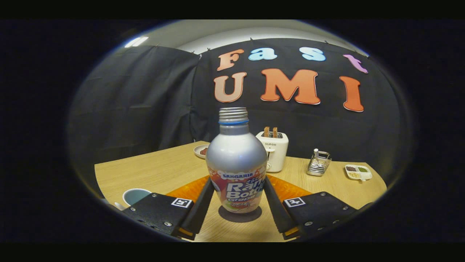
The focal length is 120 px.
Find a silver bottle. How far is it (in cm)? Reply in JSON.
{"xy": [235, 156], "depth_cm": 10.0}
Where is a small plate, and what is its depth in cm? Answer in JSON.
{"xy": [200, 148], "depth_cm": 71.7}
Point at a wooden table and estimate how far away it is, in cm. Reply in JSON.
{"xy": [156, 169], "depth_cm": 41.6}
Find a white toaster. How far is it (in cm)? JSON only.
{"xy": [275, 151], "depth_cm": 43.6}
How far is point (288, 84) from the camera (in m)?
0.62
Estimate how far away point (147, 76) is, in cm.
62.4
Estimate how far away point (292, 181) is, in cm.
38.7
